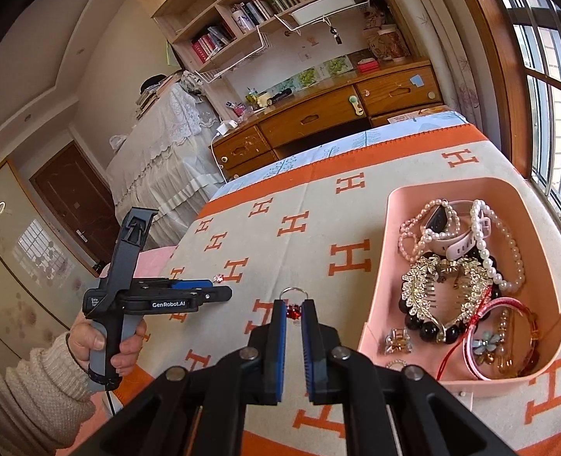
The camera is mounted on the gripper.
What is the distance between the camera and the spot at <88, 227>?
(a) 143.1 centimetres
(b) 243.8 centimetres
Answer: b
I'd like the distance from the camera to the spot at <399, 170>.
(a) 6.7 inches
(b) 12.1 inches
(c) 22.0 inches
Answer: b
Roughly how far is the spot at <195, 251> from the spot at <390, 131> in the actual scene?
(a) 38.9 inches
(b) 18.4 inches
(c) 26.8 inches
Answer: b
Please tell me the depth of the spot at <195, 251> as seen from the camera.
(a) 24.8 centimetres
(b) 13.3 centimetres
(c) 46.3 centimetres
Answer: c
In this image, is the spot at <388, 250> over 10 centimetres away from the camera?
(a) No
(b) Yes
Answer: b
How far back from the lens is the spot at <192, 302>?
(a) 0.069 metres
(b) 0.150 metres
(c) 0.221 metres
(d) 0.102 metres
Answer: c
